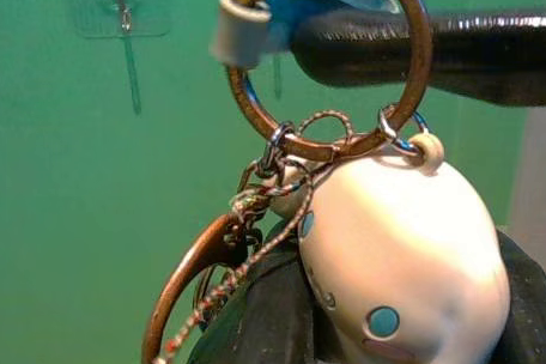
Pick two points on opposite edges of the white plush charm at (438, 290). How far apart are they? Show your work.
Actual size ≈ 2.6 cm
Opposite edges: (330, 319), (506, 272)
Apparent size = √((506 - 330)² + (319 - 272)²) = 182 px
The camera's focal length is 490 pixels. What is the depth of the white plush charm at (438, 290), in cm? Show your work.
Distance from the camera = focal length · actual size / apparent size = 490 · 2.6 / 182 = 7.0 cm
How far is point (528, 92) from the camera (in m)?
0.086
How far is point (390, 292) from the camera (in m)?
0.066
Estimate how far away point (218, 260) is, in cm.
8.4
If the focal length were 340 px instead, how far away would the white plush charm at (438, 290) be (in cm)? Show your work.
Distance from the camera = focal length · actual size / apparent size = 340 · 2.6 / 182 = 4.9 cm
